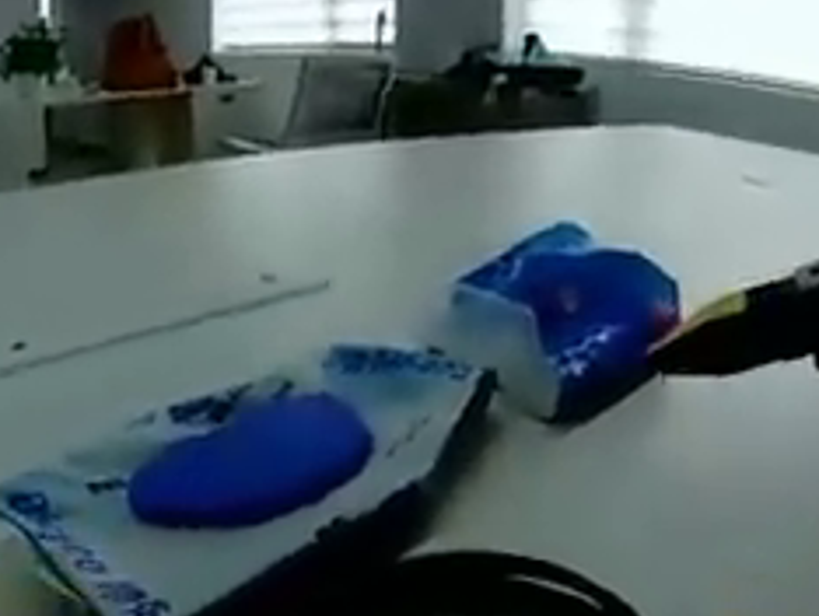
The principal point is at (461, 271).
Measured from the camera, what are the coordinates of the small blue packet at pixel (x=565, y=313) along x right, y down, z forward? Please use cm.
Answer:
(6.8, 0.6, 38.5)
